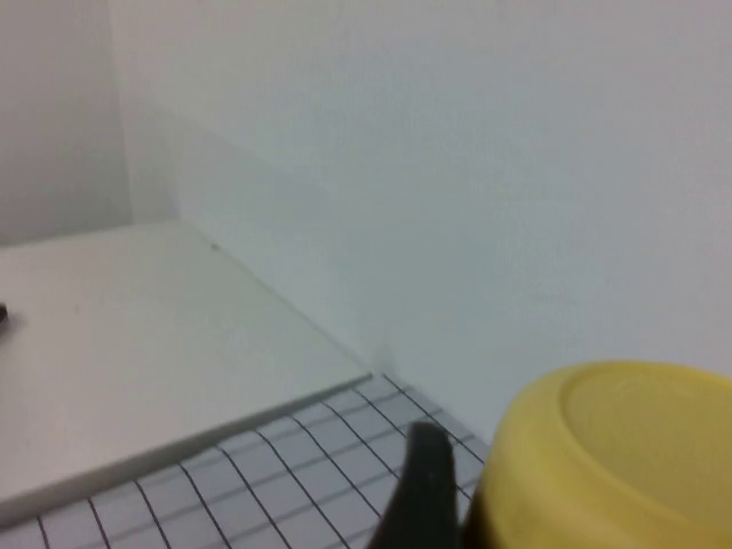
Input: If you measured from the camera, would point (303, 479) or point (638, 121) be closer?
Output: Point (638, 121) is nearer.
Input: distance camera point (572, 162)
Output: Estimated at 47.2 cm.
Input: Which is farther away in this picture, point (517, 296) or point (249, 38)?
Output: point (249, 38)
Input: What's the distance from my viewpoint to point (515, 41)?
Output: Roughly 48.6 cm.
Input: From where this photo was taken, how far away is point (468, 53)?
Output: Approximately 52.3 cm.
